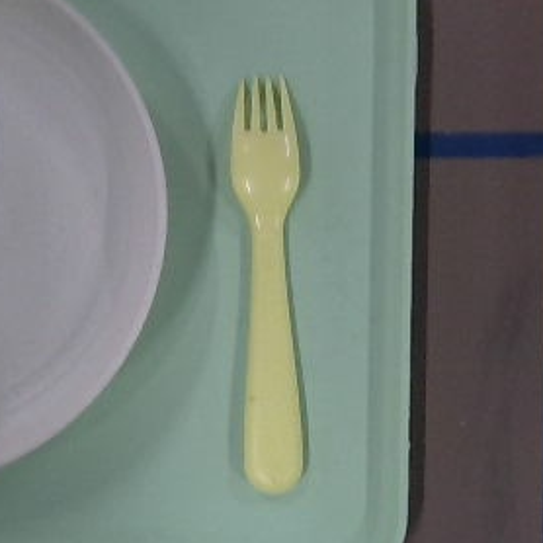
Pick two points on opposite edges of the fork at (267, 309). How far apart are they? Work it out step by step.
True size ~ 15.6 cm
Opposite edges: (264, 78), (270, 493)
Size in pixels = sqrt((270 - 264)**2 + (493 - 78)**2) = 415 px
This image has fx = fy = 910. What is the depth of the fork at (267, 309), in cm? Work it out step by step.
Distance from the camera = focal length * true size / size in pixels = 910 * 15.6 / 415 = 34.2 cm
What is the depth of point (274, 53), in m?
0.34
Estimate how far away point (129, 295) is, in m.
0.33
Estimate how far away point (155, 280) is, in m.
0.32
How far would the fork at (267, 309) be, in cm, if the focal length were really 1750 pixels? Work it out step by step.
Distance from the camera = focal length * true size / size in pixels = 1750 * 15.6 / 415 = 65.8 cm
